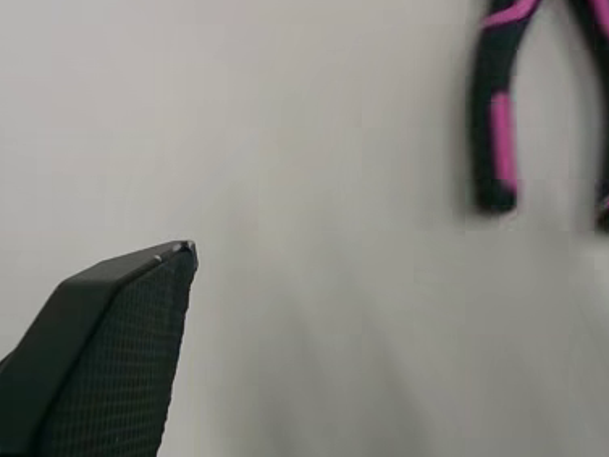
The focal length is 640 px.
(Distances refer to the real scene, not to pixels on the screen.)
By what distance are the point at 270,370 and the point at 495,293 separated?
0.061m

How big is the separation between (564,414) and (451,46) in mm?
108

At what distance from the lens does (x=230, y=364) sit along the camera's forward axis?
156 mm

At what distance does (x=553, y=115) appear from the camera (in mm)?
180

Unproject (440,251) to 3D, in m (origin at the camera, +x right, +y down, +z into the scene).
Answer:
(0.036, 0.006, 0.166)

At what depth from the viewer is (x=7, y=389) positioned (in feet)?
0.213

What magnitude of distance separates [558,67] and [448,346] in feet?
0.302

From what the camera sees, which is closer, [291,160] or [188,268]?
[188,268]

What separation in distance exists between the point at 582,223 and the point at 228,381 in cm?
10.2

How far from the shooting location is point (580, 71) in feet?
0.604

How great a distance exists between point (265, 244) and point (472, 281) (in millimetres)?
55

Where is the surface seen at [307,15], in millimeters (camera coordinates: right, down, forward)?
(1, -64, 190)

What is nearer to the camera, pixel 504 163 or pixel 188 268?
pixel 188 268

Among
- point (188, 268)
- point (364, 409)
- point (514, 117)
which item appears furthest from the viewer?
point (514, 117)

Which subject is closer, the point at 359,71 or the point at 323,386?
the point at 323,386

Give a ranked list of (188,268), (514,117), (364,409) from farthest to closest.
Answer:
1. (514,117)
2. (364,409)
3. (188,268)

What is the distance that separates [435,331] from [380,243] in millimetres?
27

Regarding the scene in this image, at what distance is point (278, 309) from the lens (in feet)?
0.529

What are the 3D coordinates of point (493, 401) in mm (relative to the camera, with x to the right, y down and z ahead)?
(47, 43, 155)

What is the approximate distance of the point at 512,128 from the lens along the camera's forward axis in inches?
7.00

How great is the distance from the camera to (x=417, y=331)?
0.160 m

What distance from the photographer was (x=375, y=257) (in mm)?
166

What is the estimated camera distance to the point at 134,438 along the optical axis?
8.0 centimetres
